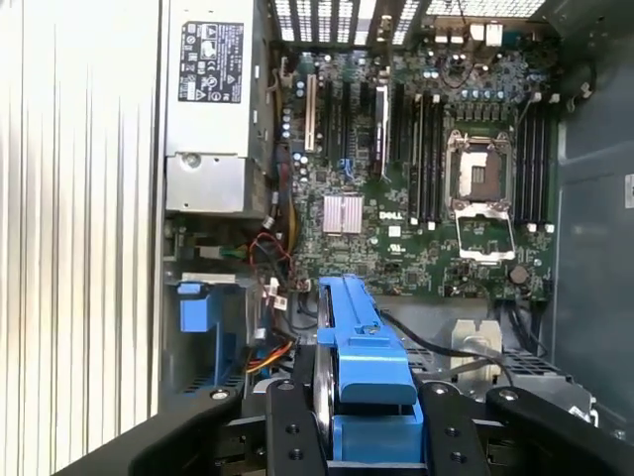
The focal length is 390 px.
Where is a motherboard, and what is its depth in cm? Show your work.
Pixel: (423, 163)
Edges: (418, 295), (421, 41)
Size in the image = sqrt((421 - 418)**2 + (295 - 41)**2) = 254 px
Physical size ~ 29.7 cm
Depth = focal length * physical size / size in the image = 390 * 29.7 / 254 = 45.6 cm
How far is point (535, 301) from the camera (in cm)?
46.9
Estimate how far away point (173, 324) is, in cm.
34.6
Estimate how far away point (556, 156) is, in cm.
45.3
